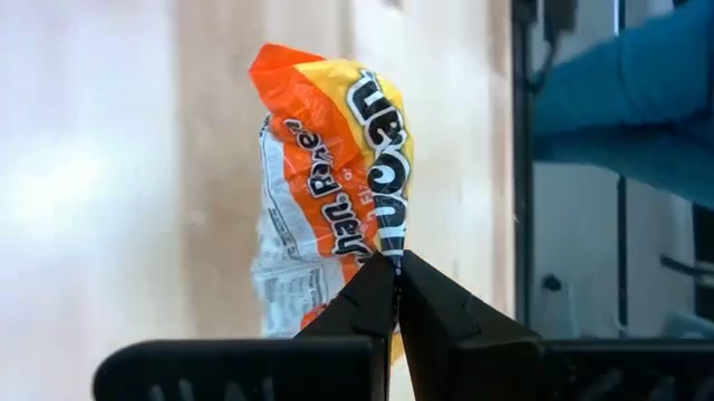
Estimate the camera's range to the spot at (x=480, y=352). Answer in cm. 5.0 centimeters
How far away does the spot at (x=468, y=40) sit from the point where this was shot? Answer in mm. 263 millimeters
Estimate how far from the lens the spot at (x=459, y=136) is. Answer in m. 0.262 meters
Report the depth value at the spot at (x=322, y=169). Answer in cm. 11.2 centimeters
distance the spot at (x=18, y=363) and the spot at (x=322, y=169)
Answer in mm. 168 millimeters
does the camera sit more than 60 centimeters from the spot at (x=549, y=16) nope
